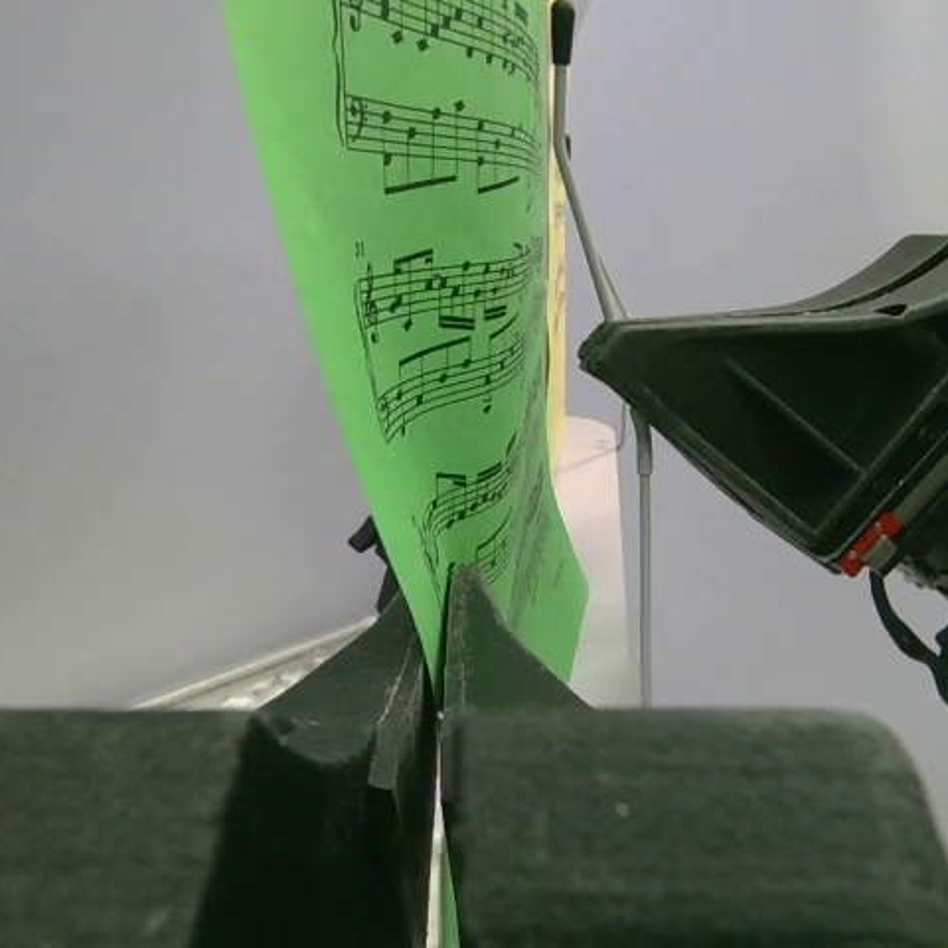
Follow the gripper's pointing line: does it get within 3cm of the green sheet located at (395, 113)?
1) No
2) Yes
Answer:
1)
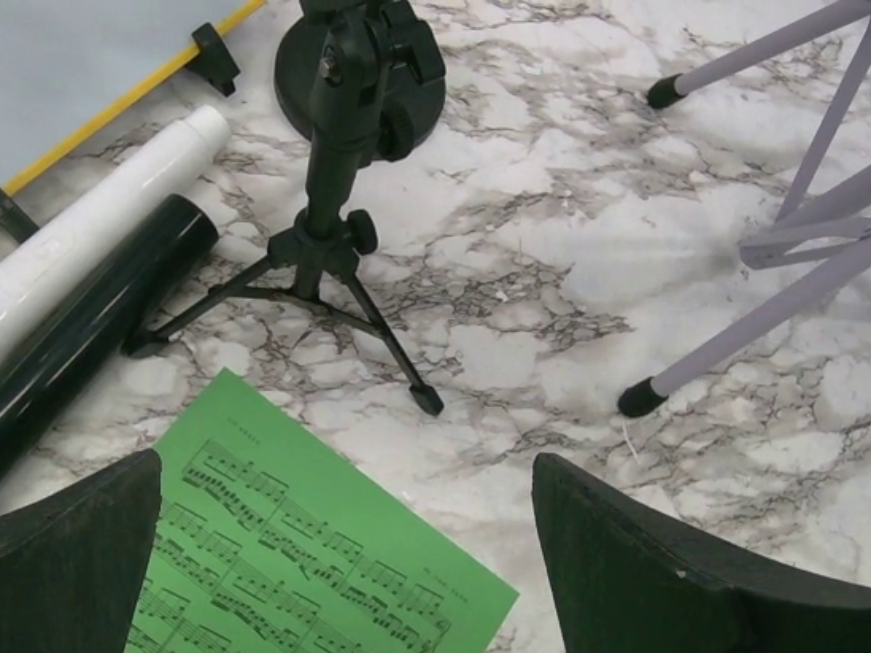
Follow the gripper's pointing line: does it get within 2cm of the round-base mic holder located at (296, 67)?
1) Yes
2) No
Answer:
2)
